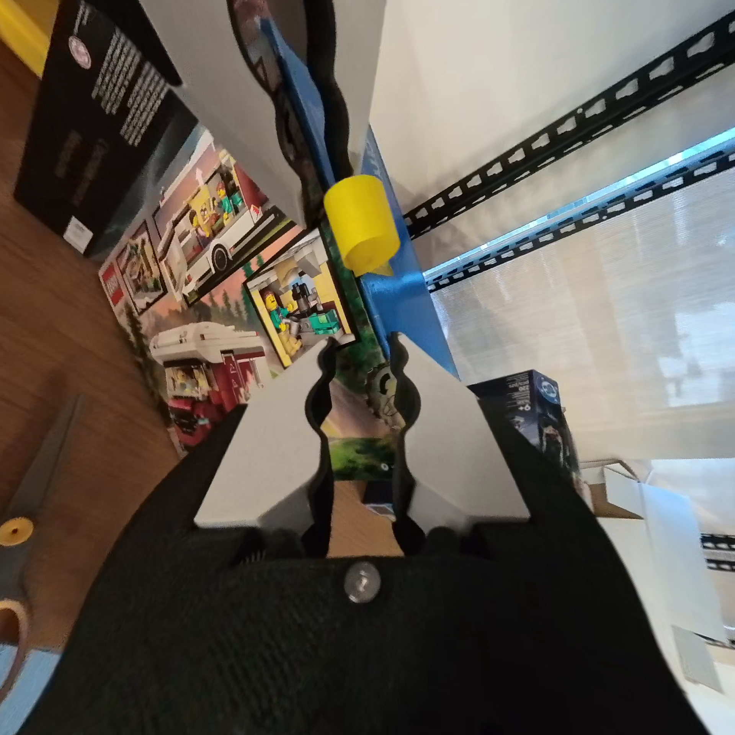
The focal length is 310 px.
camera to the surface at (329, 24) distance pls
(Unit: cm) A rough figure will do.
9
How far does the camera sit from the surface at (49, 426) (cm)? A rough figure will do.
24
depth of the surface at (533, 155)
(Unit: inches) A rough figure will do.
16
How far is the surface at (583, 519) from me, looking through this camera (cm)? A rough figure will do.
6
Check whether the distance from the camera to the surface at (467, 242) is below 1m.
Yes.
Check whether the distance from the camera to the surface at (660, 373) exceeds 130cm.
No.
